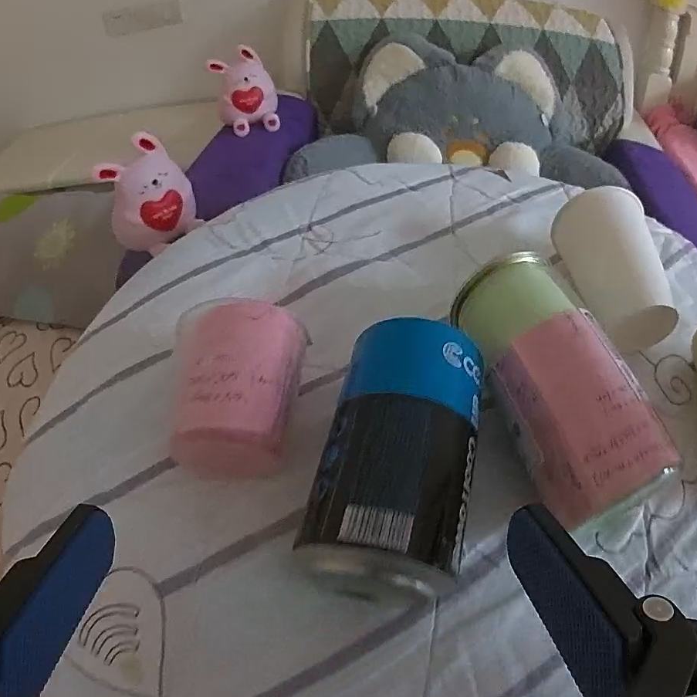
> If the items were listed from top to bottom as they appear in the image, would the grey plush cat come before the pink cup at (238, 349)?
yes
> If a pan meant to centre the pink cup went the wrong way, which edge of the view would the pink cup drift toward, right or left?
left
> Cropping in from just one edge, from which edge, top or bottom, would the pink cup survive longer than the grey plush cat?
top
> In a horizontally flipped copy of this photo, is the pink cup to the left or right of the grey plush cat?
right
